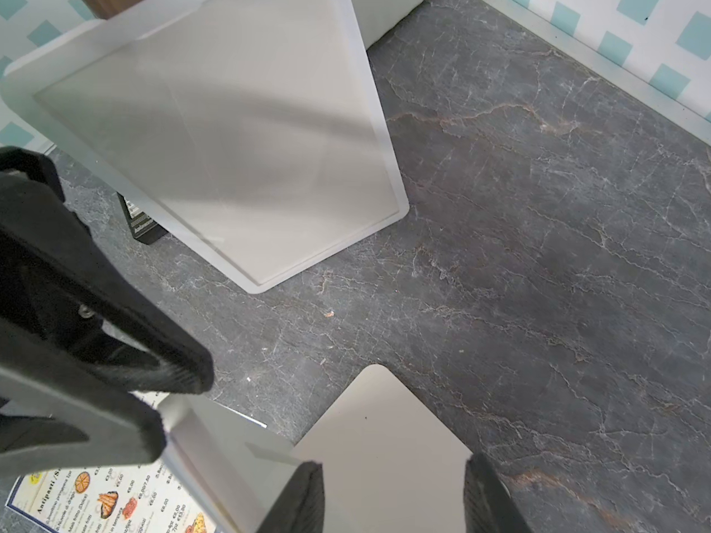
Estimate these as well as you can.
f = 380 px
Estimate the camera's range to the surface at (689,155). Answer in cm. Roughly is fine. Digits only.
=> 31
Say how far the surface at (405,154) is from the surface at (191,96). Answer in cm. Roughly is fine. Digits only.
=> 21
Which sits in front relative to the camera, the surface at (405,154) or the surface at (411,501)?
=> surface at (411,501)
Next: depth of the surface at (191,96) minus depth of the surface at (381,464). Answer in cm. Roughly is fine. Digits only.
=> -9
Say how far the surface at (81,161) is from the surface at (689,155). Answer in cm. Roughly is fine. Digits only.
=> 45
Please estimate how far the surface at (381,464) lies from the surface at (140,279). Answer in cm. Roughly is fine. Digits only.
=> 29
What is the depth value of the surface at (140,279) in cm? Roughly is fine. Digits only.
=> 40
